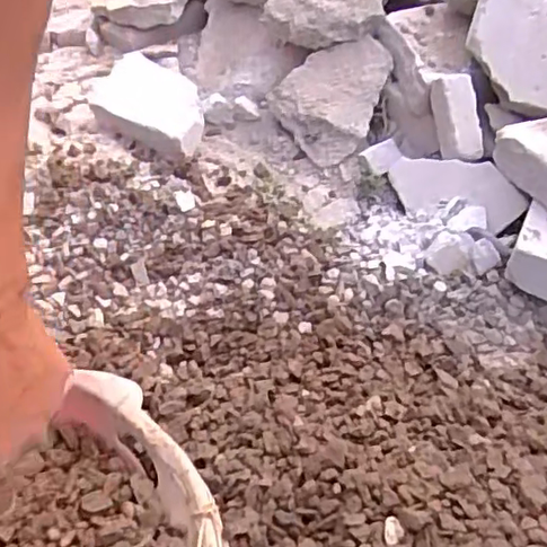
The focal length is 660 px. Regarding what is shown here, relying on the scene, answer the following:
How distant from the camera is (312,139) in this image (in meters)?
1.127

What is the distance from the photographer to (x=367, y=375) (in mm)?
855

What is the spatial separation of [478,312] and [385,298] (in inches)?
5.33

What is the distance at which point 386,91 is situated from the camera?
3.749ft

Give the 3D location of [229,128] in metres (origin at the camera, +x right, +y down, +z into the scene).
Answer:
(-0.080, -0.266, 1.195)

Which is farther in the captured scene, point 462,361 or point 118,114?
point 118,114

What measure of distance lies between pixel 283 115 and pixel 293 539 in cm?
73.3

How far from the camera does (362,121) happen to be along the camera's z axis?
1.118 m

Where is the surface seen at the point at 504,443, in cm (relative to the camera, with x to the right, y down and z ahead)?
(24.9, 18.3, 70.3)

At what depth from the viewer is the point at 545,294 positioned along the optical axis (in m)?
0.944

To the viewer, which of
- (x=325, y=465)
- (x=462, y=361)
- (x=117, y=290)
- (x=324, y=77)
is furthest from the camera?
(x=324, y=77)

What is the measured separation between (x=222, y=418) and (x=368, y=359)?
0.221 metres

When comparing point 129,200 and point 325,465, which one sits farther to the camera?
point 129,200

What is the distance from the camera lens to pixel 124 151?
1122 mm

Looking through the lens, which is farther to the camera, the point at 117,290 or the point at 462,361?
the point at 117,290

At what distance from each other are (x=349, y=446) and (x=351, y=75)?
27.00 inches

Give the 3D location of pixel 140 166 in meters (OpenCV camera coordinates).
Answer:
(-0.222, -0.179, 1.101)

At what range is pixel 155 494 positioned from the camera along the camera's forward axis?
700 mm

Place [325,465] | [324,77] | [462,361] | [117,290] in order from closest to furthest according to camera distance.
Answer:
[325,465] < [462,361] < [117,290] < [324,77]

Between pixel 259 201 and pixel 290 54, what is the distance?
1.012ft

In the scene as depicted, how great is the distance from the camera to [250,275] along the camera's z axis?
99.0 cm

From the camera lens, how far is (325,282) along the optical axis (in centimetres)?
97.9

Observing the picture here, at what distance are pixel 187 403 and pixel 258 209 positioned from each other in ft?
1.250
